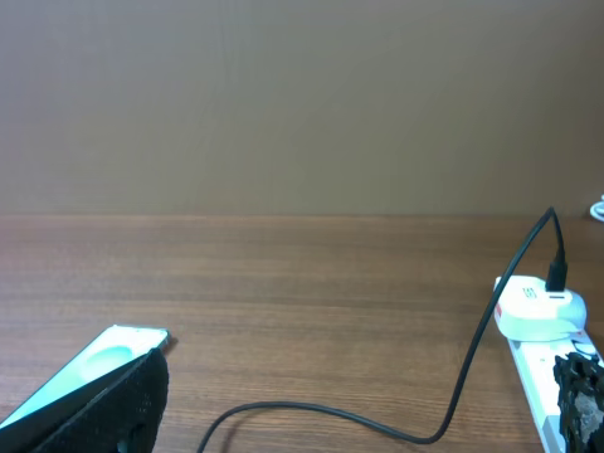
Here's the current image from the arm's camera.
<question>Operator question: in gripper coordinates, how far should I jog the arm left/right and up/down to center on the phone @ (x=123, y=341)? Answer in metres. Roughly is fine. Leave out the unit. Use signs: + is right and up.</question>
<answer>(-0.22, -0.18)</answer>
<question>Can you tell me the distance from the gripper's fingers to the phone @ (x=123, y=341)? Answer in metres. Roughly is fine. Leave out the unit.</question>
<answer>0.36</answer>
